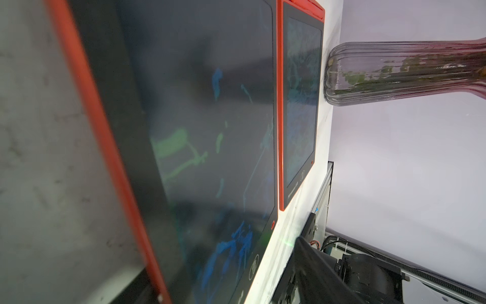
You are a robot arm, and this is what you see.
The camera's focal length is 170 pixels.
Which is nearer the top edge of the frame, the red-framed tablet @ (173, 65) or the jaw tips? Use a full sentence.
The red-framed tablet @ (173, 65) is nearer the top of the frame than the jaw tips.
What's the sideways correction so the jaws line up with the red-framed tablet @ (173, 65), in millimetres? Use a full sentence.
Laterally, the red-framed tablet @ (173, 65) lies away from the gripper tips by 27 mm to the left.
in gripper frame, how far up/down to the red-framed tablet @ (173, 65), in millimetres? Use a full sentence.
The up/down move of the end effector in its own frame that lines it up with the red-framed tablet @ (173, 65) is 85 mm up.
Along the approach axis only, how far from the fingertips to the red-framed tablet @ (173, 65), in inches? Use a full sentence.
The remaining forward travel before the fingers are even with the red-framed tablet @ (173, 65) is 0.5 in.
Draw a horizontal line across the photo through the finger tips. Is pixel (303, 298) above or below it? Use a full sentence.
In the photo, pixel (303, 298) is below the finger tips.
